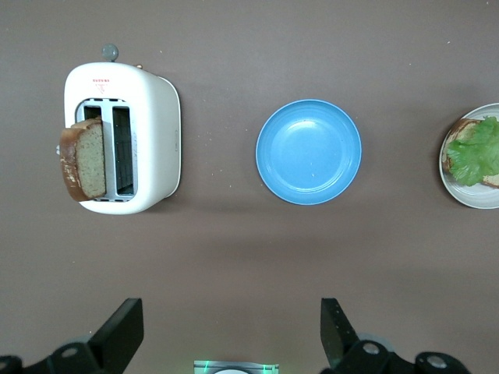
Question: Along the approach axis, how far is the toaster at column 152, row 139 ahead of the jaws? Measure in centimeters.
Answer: 28.9 cm

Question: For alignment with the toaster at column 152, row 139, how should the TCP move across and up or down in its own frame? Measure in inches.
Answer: 5.4 in to the left, then 4.4 in up

